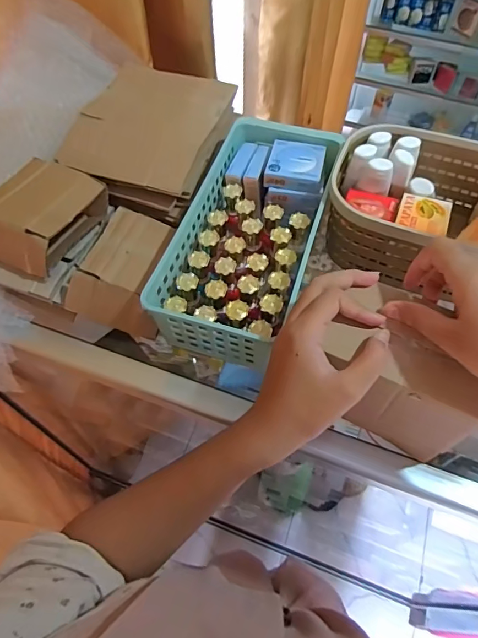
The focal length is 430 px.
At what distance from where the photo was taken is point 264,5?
0.941 meters

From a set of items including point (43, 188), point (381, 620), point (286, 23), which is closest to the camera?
point (43, 188)

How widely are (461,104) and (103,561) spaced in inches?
73.77

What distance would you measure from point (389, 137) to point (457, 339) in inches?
11.98

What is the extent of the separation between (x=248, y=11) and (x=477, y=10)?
92.5 centimetres

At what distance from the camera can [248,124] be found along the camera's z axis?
1.743 feet

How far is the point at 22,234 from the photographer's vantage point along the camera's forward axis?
1.407 ft

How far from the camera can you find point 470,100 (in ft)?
5.241

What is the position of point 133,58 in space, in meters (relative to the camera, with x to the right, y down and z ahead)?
(-0.154, -0.382, 0.636)

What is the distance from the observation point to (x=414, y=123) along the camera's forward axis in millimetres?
1750

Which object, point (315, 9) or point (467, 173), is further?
point (315, 9)

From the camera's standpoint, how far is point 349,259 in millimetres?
489

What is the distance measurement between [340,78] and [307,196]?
3.788 ft

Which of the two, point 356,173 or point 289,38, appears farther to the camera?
point 289,38

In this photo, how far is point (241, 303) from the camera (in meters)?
0.426

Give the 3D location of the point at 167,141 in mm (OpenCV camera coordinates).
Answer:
(-83, -203, 499)

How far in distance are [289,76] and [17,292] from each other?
2.999 feet

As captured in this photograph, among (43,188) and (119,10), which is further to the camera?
(119,10)

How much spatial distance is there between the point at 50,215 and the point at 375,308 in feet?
1.061

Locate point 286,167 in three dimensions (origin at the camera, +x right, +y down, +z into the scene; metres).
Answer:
(0.054, -0.175, 0.500)

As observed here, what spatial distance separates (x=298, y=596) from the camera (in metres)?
0.459

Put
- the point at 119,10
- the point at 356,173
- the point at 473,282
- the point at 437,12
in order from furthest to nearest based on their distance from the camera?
the point at 437,12, the point at 119,10, the point at 356,173, the point at 473,282

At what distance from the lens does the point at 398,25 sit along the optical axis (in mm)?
1505
